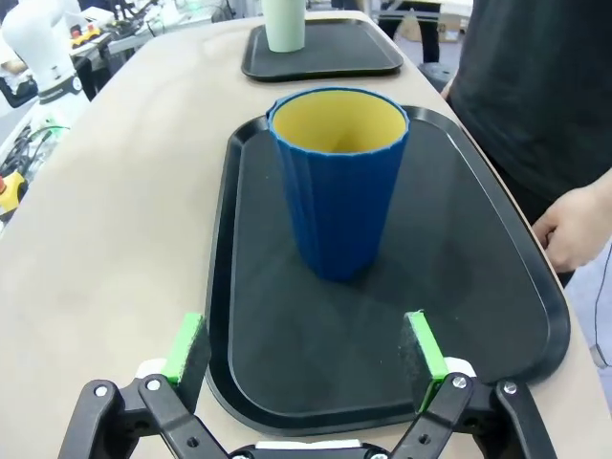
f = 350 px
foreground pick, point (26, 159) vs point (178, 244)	Point (178, 244).
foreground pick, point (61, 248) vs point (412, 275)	Point (412, 275).
